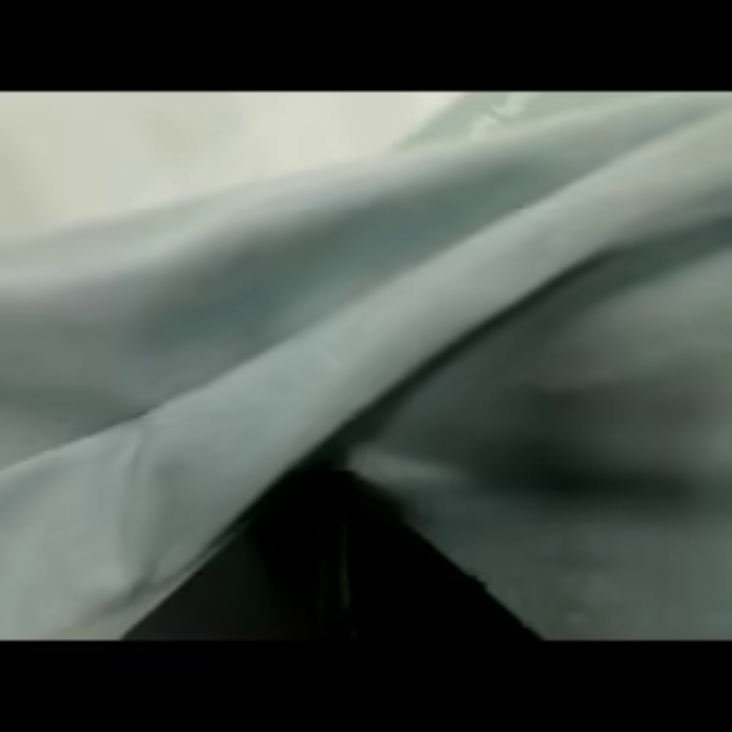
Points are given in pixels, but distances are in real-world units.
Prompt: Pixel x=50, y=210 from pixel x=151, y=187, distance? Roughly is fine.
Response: Approximately 3 centimeters.

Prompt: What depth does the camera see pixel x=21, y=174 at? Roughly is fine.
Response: Approximately 22 centimeters.

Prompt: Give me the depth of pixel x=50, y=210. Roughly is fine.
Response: Approximately 22 centimeters.

